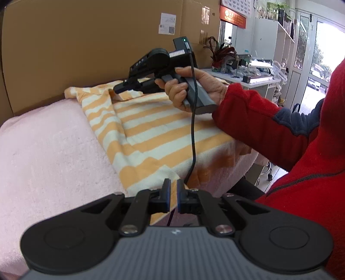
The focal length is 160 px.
> From where this photo was taken, how far away is the pink blanket at <47, 150>? Use a full sentence.
From the lens, the pink blanket at <47, 150> is about 21.4 centimetres away.
> From where this photo was taken, how far away is the striped shirt at <155, 131>? Use a full sentence.
From the lens, the striped shirt at <155, 131> is about 27.6 centimetres away.
> From where this photo was taken, how far away is pixel <197, 193>? Tell me briefly.
From the lens, pixel <197, 193> is about 10.1 centimetres away.
> From where this photo was taken, how far away is pixel <178, 110>? Tell me briefly.
From the lens, pixel <178, 110> is about 34.7 centimetres away.
> From where this photo was taken, how far away is pixel <123, 164>? Tell me briefly.
From the lens, pixel <123, 164> is about 18.7 centimetres away.
> From where this photo was taken, how far away is pixel <141, 113>? Tell me briefly.
From the lens, pixel <141, 113> is about 32.3 centimetres away.
> Guess how far pixel <219, 89> is from the lens. Use a full sentence.
As far as I can tell, pixel <219, 89> is 28.9 centimetres from the camera.
